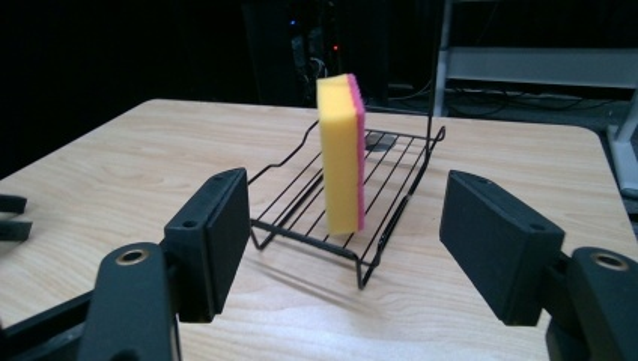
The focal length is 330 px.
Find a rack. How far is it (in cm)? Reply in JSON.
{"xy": [291, 217], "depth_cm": 35.0}
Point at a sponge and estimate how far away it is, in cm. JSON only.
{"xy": [339, 104], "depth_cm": 21.7}
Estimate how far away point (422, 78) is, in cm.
182.6
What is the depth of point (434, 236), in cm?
29.8
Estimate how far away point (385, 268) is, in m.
0.278
